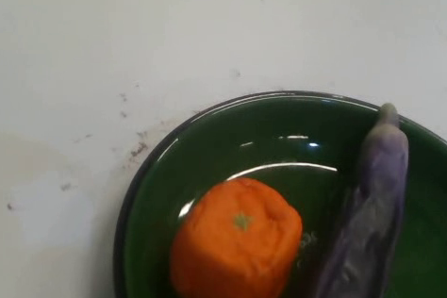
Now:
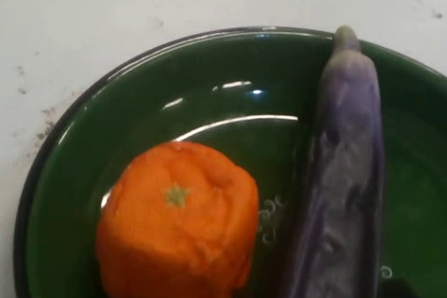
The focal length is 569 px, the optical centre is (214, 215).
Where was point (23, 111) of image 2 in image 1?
[122, 132]
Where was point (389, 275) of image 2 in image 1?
out of view
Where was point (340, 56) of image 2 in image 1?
[381, 128]
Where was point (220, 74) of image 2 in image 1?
[281, 126]
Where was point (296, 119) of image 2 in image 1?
[335, 170]
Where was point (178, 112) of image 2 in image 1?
[245, 152]
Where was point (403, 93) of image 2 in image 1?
[428, 164]
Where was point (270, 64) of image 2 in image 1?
[323, 123]
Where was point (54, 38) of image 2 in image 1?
[152, 74]
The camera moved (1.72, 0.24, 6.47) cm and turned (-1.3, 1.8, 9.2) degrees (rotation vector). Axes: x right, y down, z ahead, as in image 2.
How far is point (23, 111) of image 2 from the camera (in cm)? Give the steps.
Same point in image 1: (122, 132)
Lens distortion: small
Without the rotation = (122, 132) rotated by (1.3, -1.8, -9.2) degrees = (90, 136)
Disparity in x = 90 - 23 = 67 px
Pixels from centre = 90 - 214 = -124 px
Depth = (focal length * move right - pixels from centre * move ahead) / disparity = (569 * 1.72 - (-124) * 6.47) / 67 = (978.68 - (-802.28)) / 67 = 1780.96 / 67 = 26.6 cm
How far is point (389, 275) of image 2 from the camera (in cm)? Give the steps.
Same point in image 1: out of view, so can't triangulate
Depth by eye: about 24.8 cm
